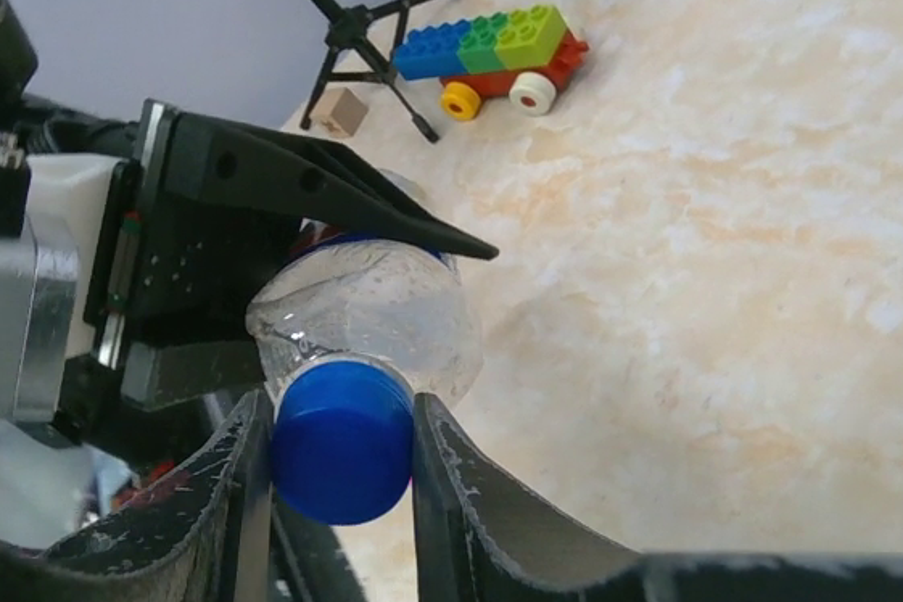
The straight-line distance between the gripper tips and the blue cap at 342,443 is 1.6 centimeters.
